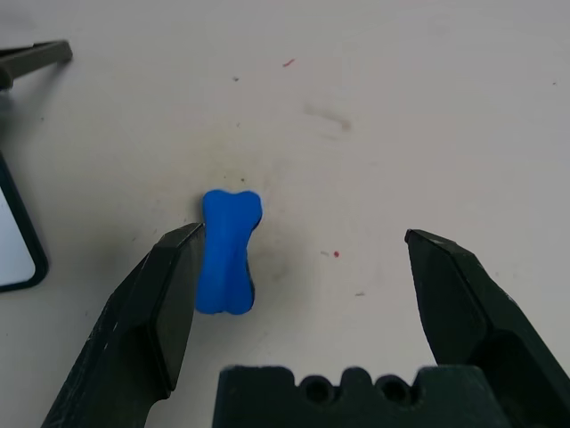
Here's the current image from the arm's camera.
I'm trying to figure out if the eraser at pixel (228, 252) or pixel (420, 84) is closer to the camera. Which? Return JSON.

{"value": "eraser at pixel (228, 252)"}

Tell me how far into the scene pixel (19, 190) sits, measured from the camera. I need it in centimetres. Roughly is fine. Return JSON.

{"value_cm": 21}

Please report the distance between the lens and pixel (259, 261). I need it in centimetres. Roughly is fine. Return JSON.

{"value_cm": 19}

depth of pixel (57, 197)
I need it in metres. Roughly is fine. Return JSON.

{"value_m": 0.21}

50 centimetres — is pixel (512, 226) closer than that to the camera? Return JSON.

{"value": true}

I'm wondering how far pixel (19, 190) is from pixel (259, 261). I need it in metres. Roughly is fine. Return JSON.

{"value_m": 0.15}

